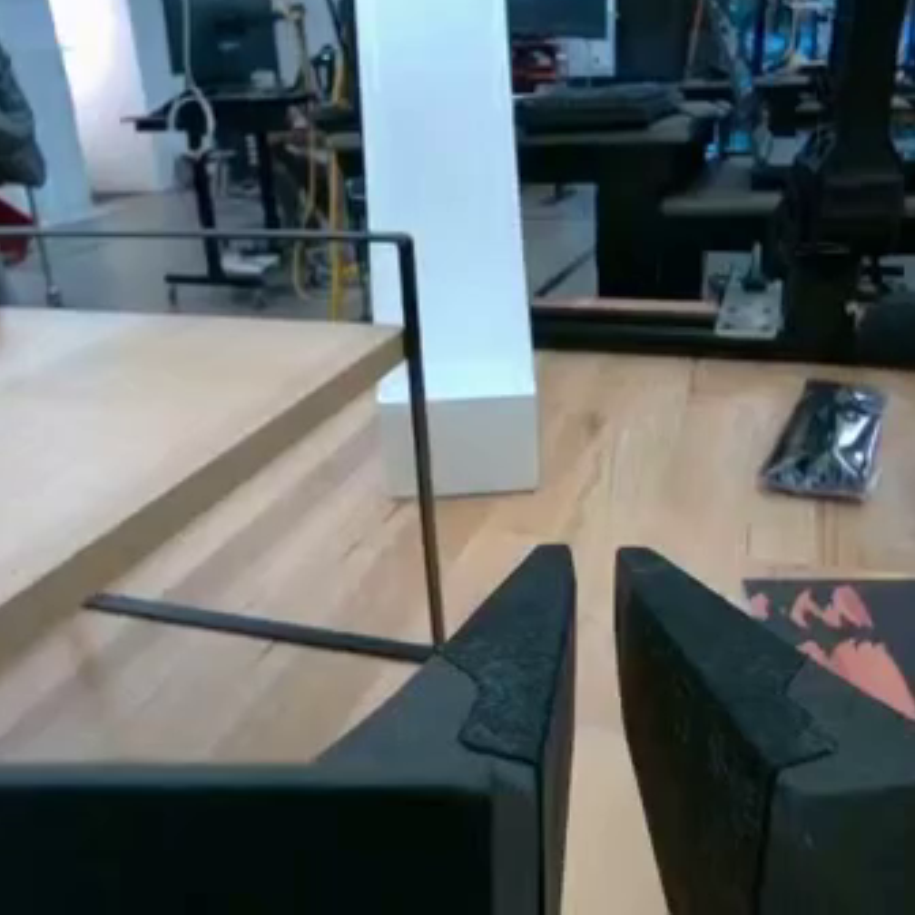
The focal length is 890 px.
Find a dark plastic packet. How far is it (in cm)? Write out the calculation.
Pixel: (823, 453)
Edges: (782, 434), (876, 445)
Size in pixels = sqrt((876 - 782)**2 + (445 - 434)**2) = 95 px
Real size ~ 5.7 cm
Distance from the camera = focal length * real size / size in pixels = 890 * 5.7 / 95 = 53.4 cm
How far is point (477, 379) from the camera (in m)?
0.52
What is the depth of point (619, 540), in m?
0.47
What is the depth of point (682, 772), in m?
0.08
